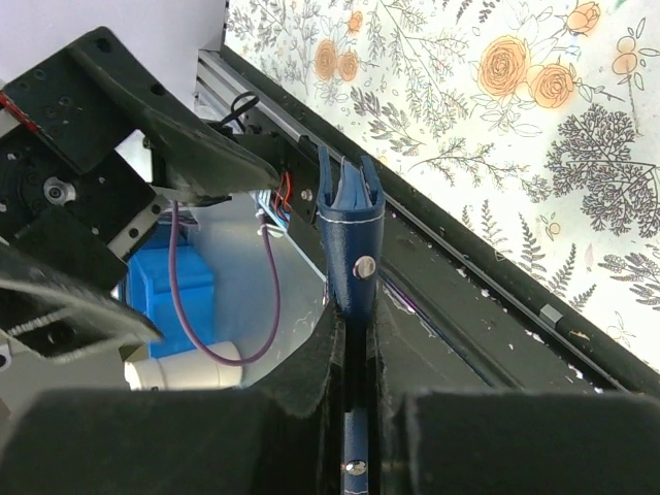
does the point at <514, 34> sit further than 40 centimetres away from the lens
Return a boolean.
False
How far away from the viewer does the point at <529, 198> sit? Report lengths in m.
0.295 metres
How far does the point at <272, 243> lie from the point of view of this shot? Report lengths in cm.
60.7 centimetres
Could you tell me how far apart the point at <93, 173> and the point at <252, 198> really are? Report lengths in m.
0.398 metres
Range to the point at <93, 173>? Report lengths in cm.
25.0 centimetres
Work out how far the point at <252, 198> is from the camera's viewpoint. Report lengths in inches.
25.4 inches
